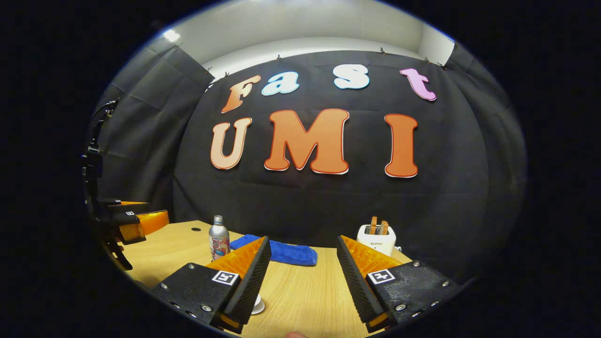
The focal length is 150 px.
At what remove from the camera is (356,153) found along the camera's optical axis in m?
0.560

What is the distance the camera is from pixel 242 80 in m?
0.916

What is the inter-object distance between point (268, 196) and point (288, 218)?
14.4cm

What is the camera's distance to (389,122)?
0.521 m

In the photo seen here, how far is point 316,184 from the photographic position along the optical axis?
1.980 feet

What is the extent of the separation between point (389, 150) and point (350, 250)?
53.5cm

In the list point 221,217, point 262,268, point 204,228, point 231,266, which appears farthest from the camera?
point 204,228

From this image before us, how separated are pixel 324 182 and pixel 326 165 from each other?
7.9 cm

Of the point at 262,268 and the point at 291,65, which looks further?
the point at 291,65

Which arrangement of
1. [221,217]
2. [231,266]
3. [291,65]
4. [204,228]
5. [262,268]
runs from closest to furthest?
1. [231,266]
2. [262,268]
3. [221,217]
4. [204,228]
5. [291,65]

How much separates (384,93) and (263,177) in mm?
747

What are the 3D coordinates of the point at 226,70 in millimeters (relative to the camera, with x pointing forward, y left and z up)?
(1151, 858, 1303)

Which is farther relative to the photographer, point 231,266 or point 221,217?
point 221,217

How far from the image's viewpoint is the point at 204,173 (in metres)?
0.788

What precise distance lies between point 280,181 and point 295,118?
34.0 cm

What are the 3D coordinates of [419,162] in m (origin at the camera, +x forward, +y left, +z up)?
(0.465, -0.467, 0.045)

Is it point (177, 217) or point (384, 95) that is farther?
point (177, 217)

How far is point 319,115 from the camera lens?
63.1 cm

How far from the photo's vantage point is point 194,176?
809 millimetres

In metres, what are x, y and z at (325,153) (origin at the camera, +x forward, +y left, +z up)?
(0.599, -0.093, 0.088)

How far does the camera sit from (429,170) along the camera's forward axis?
446mm

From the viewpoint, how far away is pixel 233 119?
2.650 ft

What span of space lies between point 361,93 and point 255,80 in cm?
74.9
